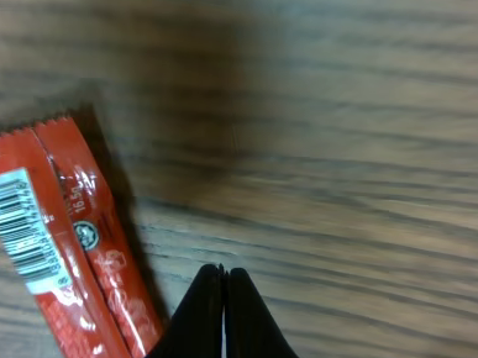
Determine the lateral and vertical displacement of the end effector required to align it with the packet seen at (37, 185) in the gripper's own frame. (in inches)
1.7 inches left; 0.9 inches up
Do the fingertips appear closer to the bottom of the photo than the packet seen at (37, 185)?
yes
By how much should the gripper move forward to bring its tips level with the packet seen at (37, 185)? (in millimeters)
about 8 millimeters
